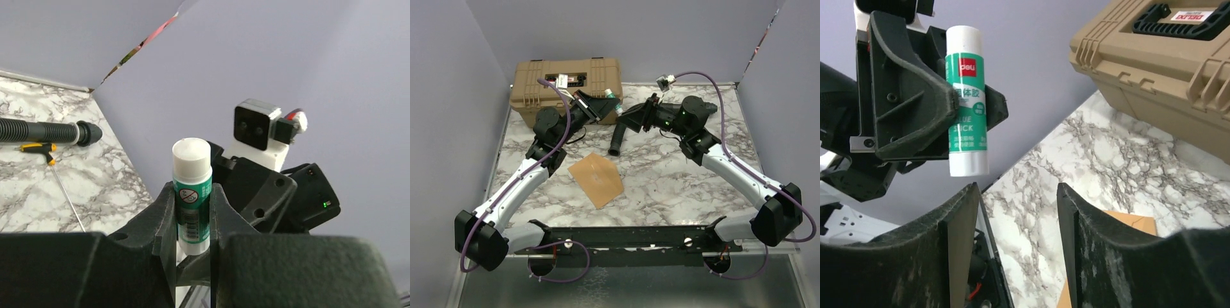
How far ahead of the fingertips is the tan toolbox at (1166, 45), measured along the gripper's pointing direction (metres)?
Answer: 0.245 metres
How much distance separates the camera from the green-and-white glue stick at (967, 103) (metres)?
Answer: 0.119 metres
In which direction and by how much should the end effector translate sideways to align with the green-and-white glue stick at (967, 103) (metres)?
Answer: Left by 0.022 metres
L/R offset to the tan toolbox at (1166, 45) from the tips (metres)?
Answer: Right by 0.194 metres
